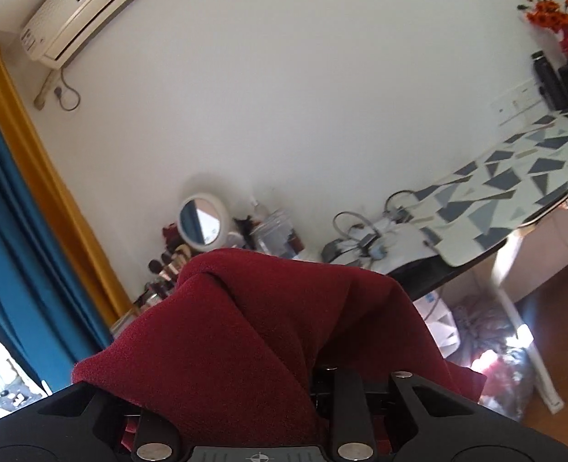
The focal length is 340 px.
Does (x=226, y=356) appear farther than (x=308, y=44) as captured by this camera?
No

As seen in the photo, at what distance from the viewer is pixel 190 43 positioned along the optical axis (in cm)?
120.0

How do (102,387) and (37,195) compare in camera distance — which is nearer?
(102,387)

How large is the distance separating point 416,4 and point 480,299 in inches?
45.65

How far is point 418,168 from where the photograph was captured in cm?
122.6

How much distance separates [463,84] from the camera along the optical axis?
1.125 meters

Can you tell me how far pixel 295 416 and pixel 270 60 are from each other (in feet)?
4.328

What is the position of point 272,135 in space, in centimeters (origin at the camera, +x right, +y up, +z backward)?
(-3.8, 36.0, -126.1)

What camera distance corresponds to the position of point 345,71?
117.8cm

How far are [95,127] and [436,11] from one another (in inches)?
60.07

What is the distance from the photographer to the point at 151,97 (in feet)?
4.160

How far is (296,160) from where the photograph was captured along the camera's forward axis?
127.5 centimetres

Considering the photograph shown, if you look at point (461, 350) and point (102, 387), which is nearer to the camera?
point (102, 387)

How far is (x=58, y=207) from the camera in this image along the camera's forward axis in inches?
38.88

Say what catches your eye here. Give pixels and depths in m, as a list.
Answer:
- air conditioner (98,2): 0.973 m

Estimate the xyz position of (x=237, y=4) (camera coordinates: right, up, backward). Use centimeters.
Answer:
(-16.4, 91.7, -114.7)

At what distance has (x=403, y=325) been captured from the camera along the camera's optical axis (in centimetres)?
12.5

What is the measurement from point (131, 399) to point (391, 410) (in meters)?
0.066
